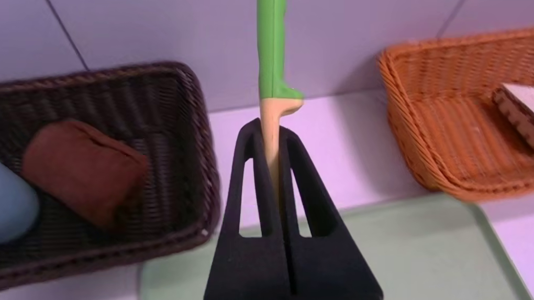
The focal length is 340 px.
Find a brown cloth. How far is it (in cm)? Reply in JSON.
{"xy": [81, 165], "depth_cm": 33.0}
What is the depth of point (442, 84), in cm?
44.4
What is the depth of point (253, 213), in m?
0.39
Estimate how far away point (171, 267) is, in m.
0.35
